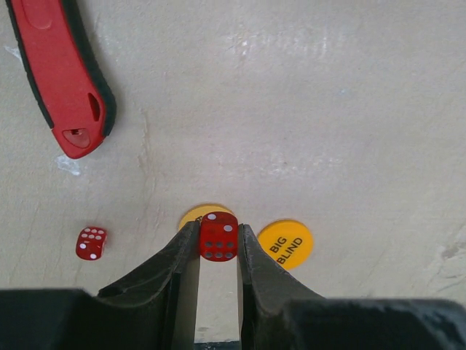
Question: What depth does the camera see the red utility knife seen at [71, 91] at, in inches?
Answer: 6.8

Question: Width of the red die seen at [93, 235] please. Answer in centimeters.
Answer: 1.8

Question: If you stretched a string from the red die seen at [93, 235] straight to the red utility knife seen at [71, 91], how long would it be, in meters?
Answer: 0.103

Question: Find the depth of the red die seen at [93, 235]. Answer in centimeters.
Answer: 22.4

